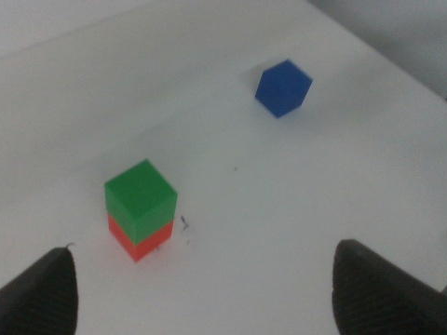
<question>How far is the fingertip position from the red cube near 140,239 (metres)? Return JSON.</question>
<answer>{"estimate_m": 0.315}</answer>
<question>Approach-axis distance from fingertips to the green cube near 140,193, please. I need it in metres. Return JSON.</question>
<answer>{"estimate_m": 0.266}</answer>
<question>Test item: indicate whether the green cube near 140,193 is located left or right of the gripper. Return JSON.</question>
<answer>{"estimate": "left"}</answer>
